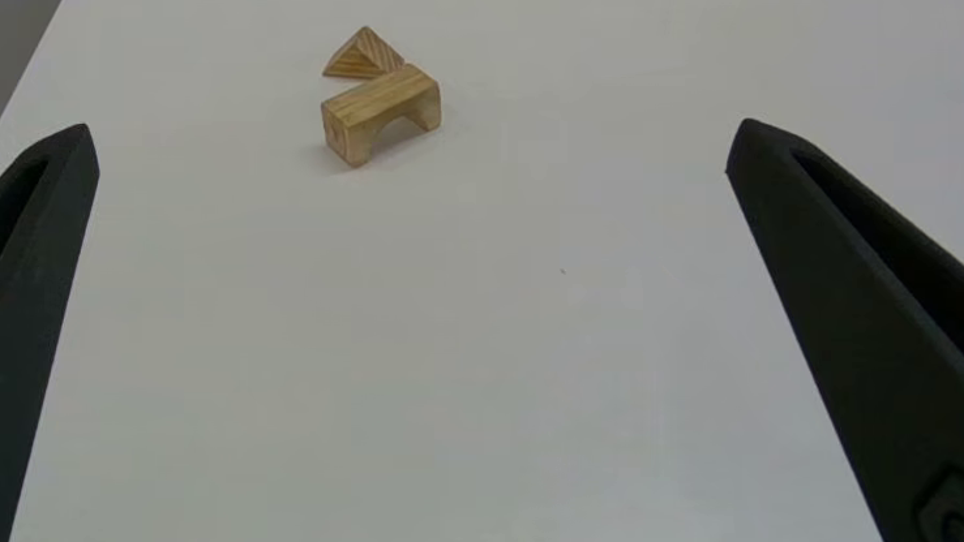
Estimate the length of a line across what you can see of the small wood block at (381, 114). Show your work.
Physical size ≈ 6.7 cm
Edge pixels: (326, 140), (438, 88)
Size in the image = √((438 − 326)² + (140 − 88)²) = 123 px
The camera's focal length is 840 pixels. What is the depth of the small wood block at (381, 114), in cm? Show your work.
Distance = focal length × physical size / size in the image = 840 × 6.7 / 123 = 45.8 cm
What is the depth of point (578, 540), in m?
0.292
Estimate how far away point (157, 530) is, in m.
0.311
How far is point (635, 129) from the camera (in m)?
0.459
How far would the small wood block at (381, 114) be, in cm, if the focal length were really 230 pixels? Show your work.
Distance = focal length × physical size / size in the image = 230 × 6.7 / 123 = 12.5 cm
